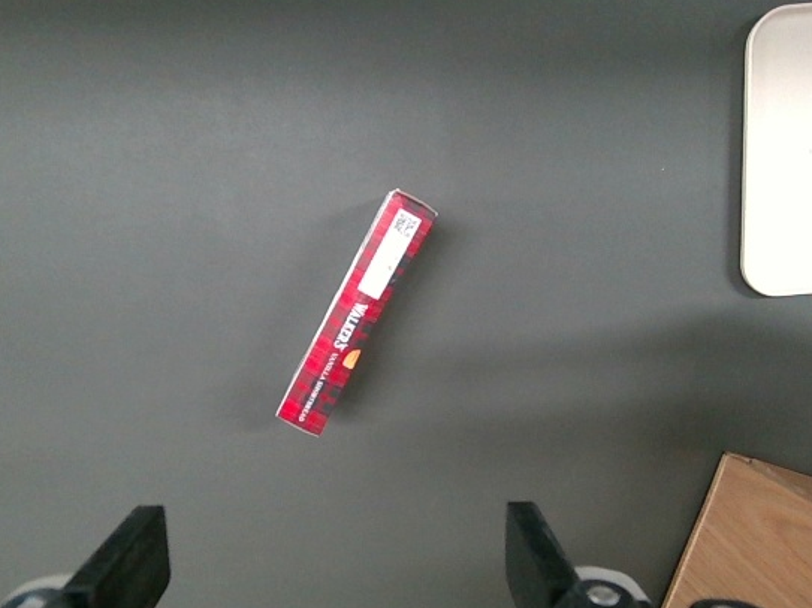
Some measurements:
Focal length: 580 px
The estimated length of the red box at (398,230) is 8.4 in.
Edge to edge, the red box at (398,230) spans 1.6 in.
From where the picture was taken, the red box at (398,230) is about 18.0 in away.
